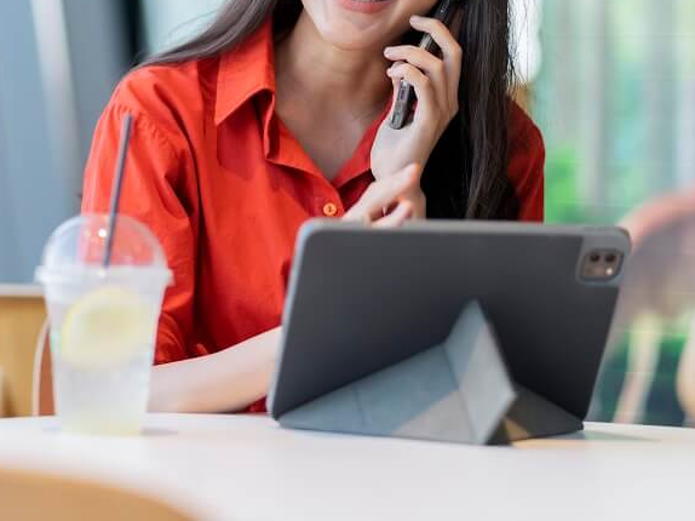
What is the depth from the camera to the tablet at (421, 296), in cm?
186.2
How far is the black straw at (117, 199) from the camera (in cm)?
188.7
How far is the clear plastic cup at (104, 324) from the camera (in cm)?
182.8
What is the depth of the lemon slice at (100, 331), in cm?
182.5
